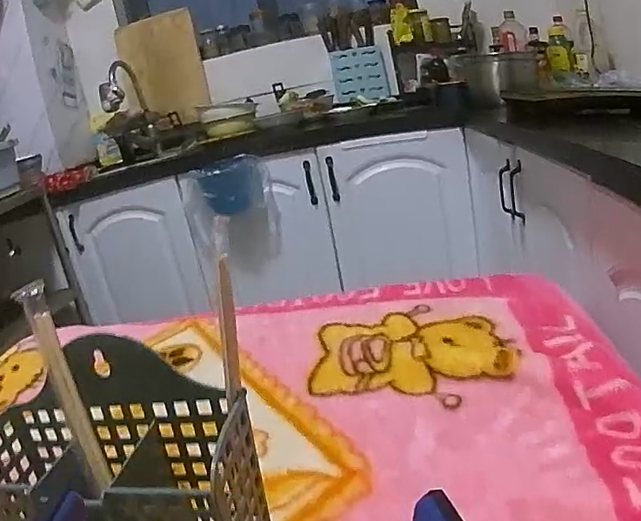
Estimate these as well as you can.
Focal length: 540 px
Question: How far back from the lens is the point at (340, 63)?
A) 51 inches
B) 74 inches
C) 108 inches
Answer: B)

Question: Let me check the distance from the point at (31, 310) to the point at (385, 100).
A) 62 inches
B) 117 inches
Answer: A)

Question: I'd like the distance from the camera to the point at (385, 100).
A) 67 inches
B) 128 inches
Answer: A)

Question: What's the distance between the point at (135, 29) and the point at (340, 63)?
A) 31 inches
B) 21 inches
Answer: A)

